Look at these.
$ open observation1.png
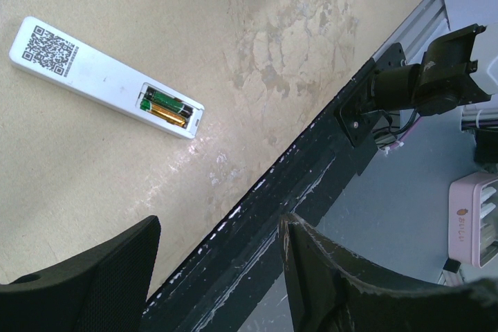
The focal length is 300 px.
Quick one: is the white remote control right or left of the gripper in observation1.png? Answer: Left
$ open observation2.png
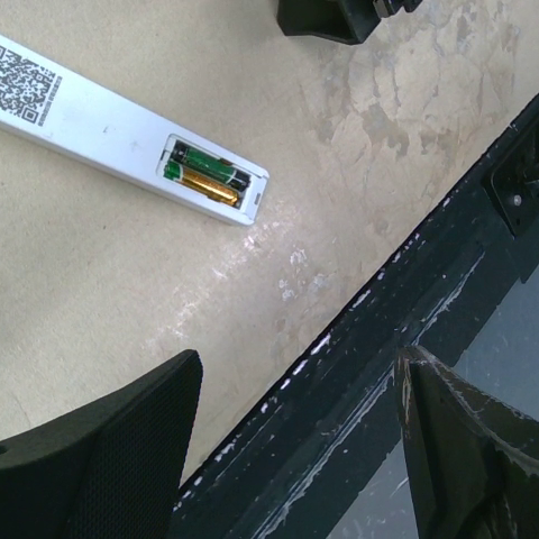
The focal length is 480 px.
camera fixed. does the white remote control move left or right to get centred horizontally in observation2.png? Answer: Right
